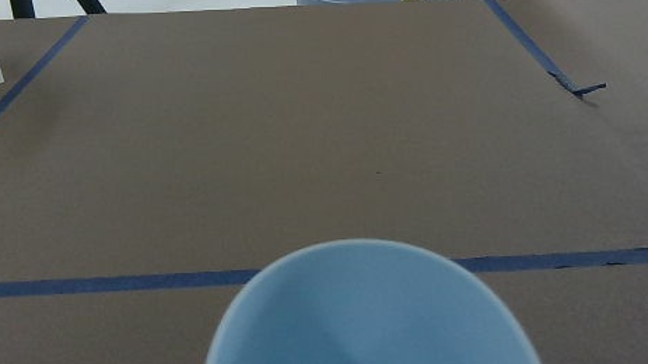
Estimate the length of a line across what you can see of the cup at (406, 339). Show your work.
Physical span ~ 8.0 cm
Endpoints: (214, 339), (528, 339)
Span in pixels = 528 - 214 = 314 px
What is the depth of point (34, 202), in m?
0.35
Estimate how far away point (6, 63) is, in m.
0.54
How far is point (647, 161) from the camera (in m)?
0.37
